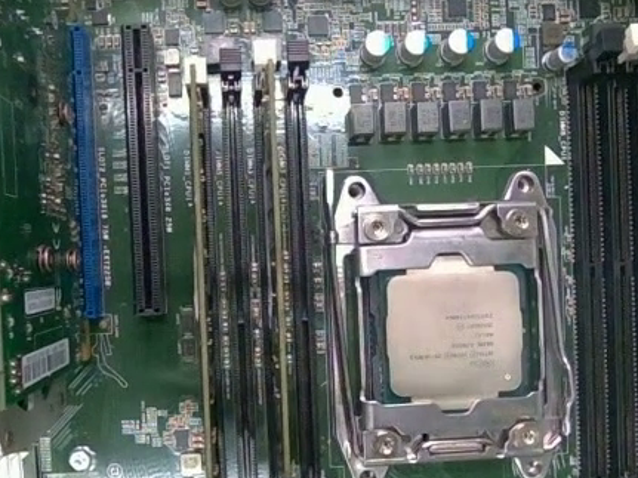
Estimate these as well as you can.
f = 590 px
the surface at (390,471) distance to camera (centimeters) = 19
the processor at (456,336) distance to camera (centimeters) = 19
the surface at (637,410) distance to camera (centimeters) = 20
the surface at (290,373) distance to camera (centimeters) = 19
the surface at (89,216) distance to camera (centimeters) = 18
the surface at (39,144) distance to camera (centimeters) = 14
